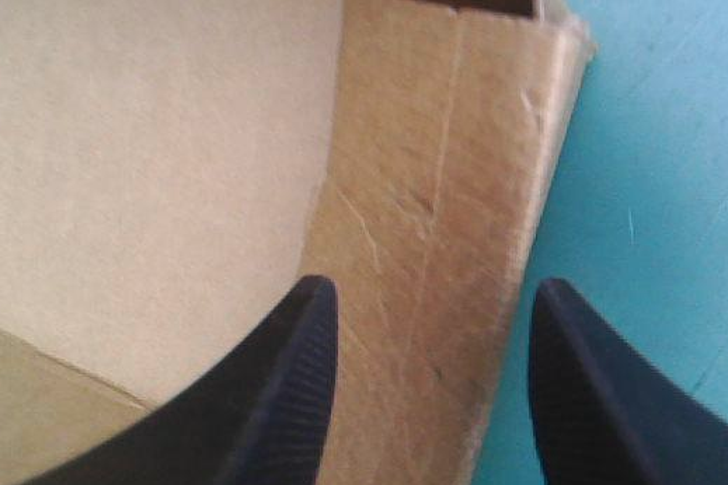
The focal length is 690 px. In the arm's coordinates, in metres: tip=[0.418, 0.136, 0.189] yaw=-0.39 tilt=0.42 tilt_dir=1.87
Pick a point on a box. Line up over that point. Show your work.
Box: pixel (255, 76)
Spot straight below the gripper: (518, 232)
Gap right in the picture ≈ -0.092 m
Gap up in the picture ≈ 0.050 m
Picture right, in the arm's axes = (cos(yaw), sin(yaw)) = (cos(-0.39), sin(-0.39)) = (0.925, -0.380)
Picture up, in the arm's axes = (-sin(yaw), cos(yaw)) = (0.380, 0.925)
Move = gap right × picture right + gap up × picture up = -0.092 × (0.925, -0.380) + 0.050 × (0.380, 0.925) = (-0.066, 0.081) m
Target = tip + move = (0.418, 0.136) + (-0.066, 0.081) = (0.352, 0.217) m
Length of the move = √((-0.066)² + 0.081²) = 0.104 m
Lined up already (within 0.02 m)? 0.104 ≥ 0.02, so no
